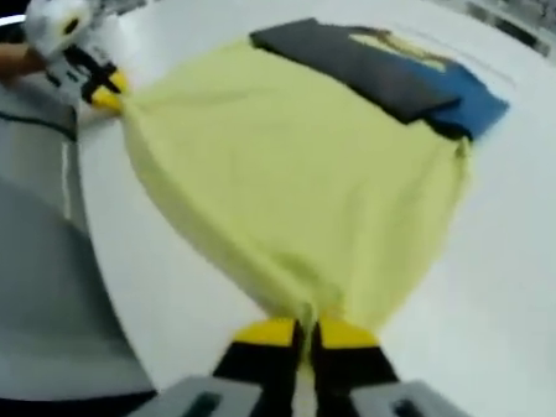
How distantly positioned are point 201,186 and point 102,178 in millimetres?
108

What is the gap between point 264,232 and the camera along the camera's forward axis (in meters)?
0.144

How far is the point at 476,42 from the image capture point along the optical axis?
1.190 feet

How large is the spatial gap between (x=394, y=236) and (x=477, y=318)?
0.072 meters

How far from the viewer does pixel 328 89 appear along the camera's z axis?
23.2cm

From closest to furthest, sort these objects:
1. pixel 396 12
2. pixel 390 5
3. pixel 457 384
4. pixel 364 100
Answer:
pixel 457 384
pixel 364 100
pixel 396 12
pixel 390 5

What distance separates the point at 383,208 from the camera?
0.150 meters

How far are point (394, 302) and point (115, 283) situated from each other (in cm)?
16.4

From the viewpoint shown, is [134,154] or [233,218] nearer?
[233,218]

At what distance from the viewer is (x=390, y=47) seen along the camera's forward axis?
294 mm

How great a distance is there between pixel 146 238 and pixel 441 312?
182 mm

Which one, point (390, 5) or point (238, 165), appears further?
point (390, 5)

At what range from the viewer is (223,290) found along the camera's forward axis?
0.435ft

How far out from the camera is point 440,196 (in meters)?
0.148

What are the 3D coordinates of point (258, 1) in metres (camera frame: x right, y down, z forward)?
(-0.069, -0.566, 0.549)

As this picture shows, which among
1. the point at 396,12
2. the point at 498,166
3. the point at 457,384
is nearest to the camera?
the point at 457,384

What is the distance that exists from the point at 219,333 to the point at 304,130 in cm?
15.6

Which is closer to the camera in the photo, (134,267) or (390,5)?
(134,267)

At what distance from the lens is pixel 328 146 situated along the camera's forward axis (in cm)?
18.6

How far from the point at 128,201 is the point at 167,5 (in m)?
1.128

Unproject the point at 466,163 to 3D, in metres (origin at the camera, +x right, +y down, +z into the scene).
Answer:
(0.142, -0.033, 0.157)

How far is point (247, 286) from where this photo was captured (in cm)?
12.9

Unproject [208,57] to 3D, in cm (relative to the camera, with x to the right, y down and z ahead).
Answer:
(-10.1, -20.8, 31.0)
